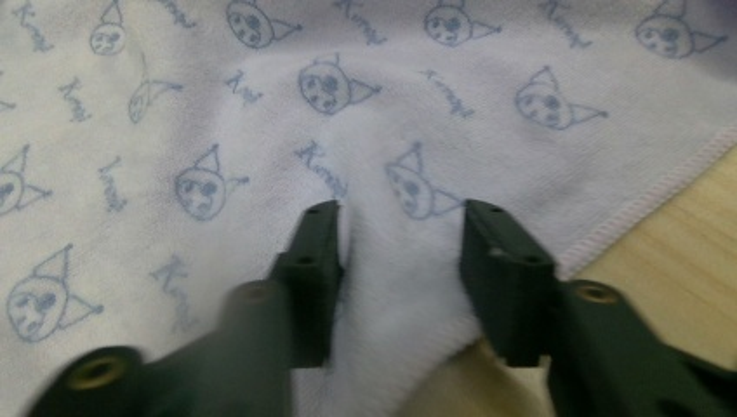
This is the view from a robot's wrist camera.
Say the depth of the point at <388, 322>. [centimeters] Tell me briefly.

The point at <388, 322> sits about 9.7cm away.

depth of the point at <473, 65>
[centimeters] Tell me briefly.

The depth is 15.2cm.

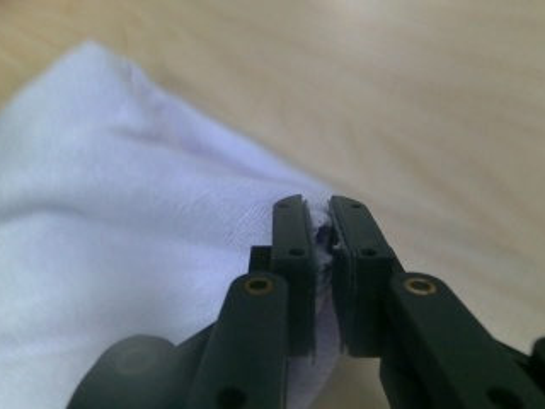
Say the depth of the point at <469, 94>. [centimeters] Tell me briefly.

The point at <469, 94> sits about 16.0cm away.

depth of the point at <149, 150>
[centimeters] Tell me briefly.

The depth is 17.7cm.

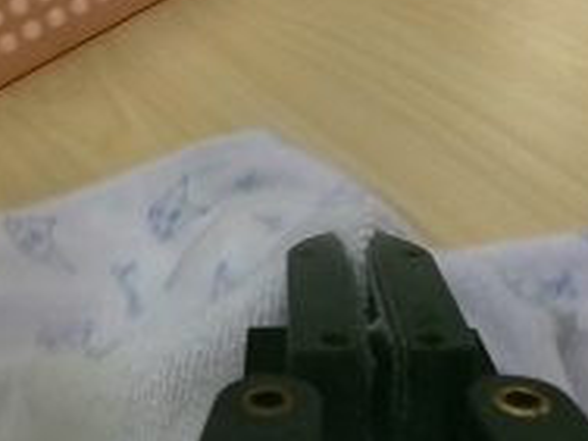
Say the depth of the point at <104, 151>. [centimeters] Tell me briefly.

The point at <104, 151> sits about 32.8cm away.

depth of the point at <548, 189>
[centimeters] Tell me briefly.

The depth is 26.1cm.

